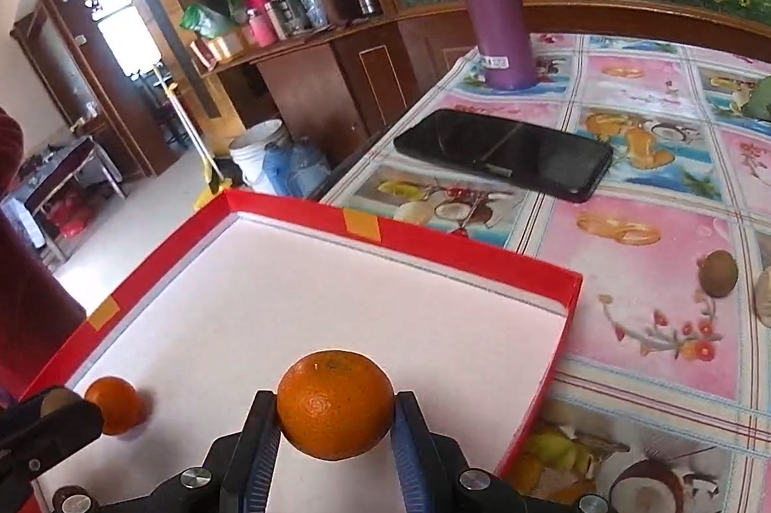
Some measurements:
**When passing the orange @ [335, 403] over to the black phone, does the object travel rightward in the photo?**
yes

**If I tell someone to run a cable straight from the camera to one object, which needs more cable, the orange @ [335, 403] or the black phone?**
the black phone

**With focus locked on the orange @ [335, 403], does the black phone sit behind the focus or in front of the focus?**
behind the focus

**In a left-right mirrored copy of the photo, which side of the black phone is the orange @ [335, 403] on, right or left?**
right

